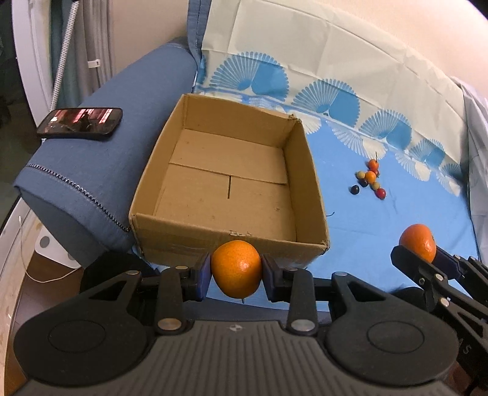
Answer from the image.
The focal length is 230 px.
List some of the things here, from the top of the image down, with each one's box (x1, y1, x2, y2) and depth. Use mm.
- brown cardboard box: [129, 94, 329, 265], 476 mm
- black smartphone: [37, 108, 122, 139], 293 mm
- small fruit: [367, 159, 379, 172], 628 mm
- small fruit: [364, 171, 376, 184], 588 mm
- small fruit: [350, 185, 360, 195], 555 mm
- small fruit: [375, 188, 386, 200], 572 mm
- white plastic device: [35, 225, 81, 269], 678 mm

